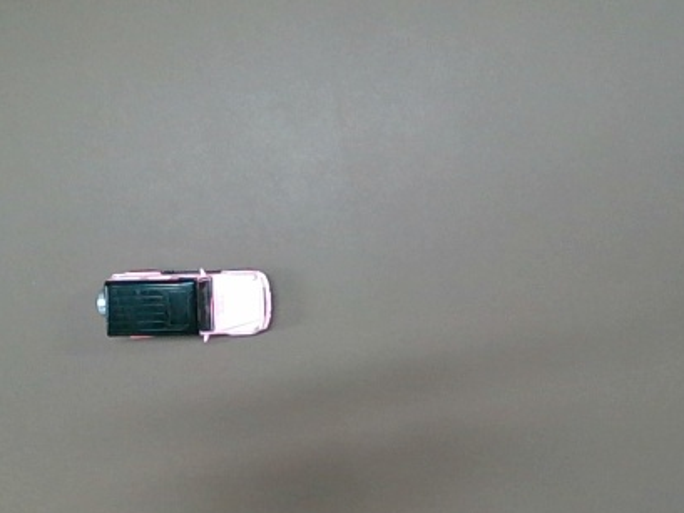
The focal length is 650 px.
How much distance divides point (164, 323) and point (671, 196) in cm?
40.5

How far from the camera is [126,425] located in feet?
1.712

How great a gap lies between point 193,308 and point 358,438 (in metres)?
0.174

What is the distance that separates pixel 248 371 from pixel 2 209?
0.773ft

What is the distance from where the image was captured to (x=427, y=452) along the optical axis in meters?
0.525

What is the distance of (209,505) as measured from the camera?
524 millimetres

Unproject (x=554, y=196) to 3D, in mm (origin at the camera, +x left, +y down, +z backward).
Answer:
(-166, -46, -519)

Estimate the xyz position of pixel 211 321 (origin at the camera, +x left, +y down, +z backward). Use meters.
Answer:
(0.101, 0.051, -0.497)

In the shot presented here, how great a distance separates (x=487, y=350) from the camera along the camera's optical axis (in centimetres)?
52.3

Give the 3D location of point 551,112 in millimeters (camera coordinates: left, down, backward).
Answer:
(-161, -110, -516)

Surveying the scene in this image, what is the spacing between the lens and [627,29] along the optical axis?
1.686ft

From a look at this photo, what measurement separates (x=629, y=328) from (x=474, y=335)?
125 millimetres

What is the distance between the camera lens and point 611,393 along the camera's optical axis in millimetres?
526

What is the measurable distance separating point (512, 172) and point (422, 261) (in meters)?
0.098

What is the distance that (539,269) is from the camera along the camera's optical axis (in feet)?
1.709

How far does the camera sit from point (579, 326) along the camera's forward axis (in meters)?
0.523

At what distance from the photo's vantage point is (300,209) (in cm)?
51.8

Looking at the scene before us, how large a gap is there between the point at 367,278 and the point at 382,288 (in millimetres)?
14
